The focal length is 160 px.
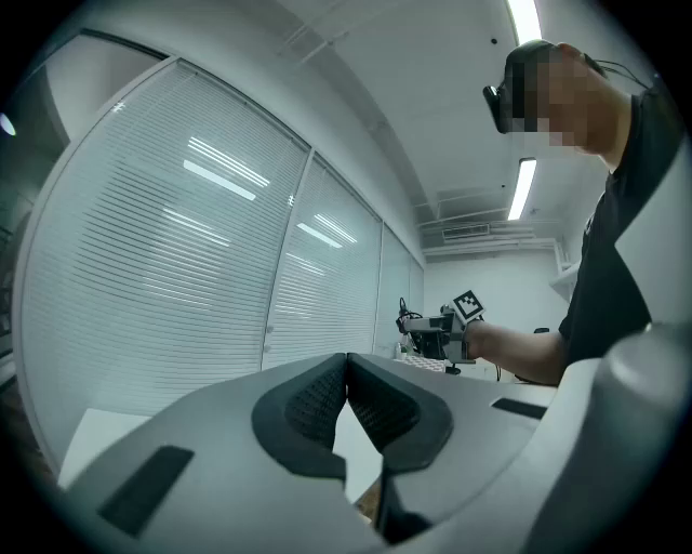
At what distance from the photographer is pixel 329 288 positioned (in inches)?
47.73

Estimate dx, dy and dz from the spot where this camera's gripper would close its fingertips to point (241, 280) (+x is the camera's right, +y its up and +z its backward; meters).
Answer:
(-0.522, 0.032, -0.606)

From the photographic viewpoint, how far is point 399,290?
2.404 metres

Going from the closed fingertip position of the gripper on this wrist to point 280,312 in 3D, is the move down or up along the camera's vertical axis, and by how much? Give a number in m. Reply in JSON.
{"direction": "down", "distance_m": 0.149}

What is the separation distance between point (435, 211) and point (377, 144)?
6.398 ft

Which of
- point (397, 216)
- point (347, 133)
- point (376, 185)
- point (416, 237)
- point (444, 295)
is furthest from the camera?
point (444, 295)

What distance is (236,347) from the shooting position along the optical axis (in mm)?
661

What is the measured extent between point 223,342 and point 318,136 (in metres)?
1.616

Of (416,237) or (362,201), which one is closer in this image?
(362,201)

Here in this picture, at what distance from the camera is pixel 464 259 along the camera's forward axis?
149.20 inches

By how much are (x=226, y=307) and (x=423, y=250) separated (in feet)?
13.389

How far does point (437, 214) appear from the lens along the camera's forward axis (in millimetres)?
3247

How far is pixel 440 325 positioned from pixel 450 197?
358.0cm

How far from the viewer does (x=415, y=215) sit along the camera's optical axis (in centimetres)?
348.1

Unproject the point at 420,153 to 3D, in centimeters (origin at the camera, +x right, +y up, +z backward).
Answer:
(113.9, 193.0, -206.8)

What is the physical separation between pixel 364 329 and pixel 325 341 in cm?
54.9

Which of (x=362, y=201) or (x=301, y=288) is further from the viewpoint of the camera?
(x=362, y=201)

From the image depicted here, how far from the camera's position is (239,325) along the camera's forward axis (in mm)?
688

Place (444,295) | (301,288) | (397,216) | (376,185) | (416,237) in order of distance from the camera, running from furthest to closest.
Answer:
(444,295) > (416,237) > (397,216) > (376,185) > (301,288)

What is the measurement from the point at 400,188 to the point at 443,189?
0.880m

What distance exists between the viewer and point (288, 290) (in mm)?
928

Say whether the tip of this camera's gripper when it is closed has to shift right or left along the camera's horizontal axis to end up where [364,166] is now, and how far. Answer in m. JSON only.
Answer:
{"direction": "right", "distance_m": 0.202}

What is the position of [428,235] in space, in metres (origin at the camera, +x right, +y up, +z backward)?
(2.127, 1.073, -3.931)

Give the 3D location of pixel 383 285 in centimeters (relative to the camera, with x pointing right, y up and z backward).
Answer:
(43.7, -10.5, -193.9)

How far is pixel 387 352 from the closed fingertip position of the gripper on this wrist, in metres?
2.190

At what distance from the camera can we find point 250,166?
73.2 centimetres

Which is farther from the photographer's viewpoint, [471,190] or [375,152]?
[471,190]
